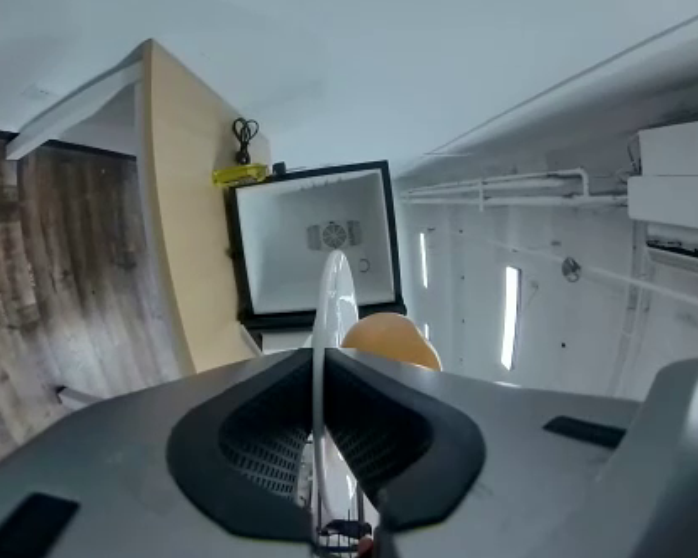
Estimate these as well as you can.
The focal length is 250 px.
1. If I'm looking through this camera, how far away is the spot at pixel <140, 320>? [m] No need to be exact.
1.06 meters
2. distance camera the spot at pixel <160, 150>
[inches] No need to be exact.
14 inches
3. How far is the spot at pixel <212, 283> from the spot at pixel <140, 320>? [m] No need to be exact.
0.90 meters
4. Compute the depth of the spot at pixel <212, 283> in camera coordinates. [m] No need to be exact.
0.56 meters
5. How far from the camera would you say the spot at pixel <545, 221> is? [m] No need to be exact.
2.52 meters
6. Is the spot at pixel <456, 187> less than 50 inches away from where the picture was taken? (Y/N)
N
